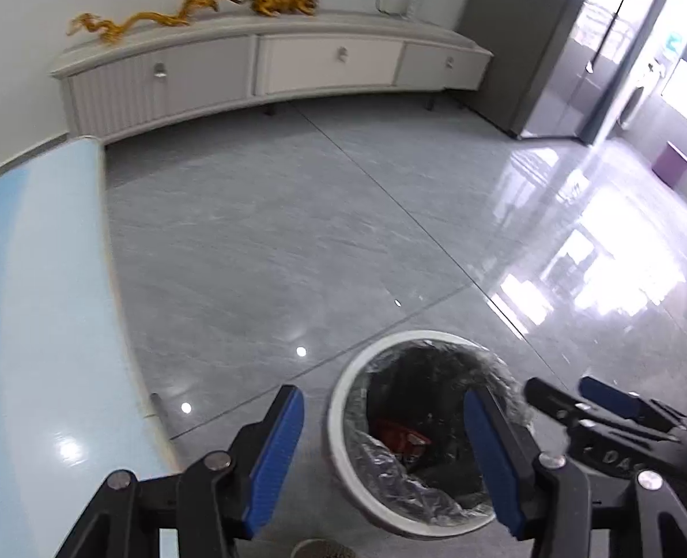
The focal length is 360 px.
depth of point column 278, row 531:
0.46 m
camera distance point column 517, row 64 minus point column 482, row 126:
-0.26 m
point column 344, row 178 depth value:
1.08 m
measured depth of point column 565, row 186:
1.41 m
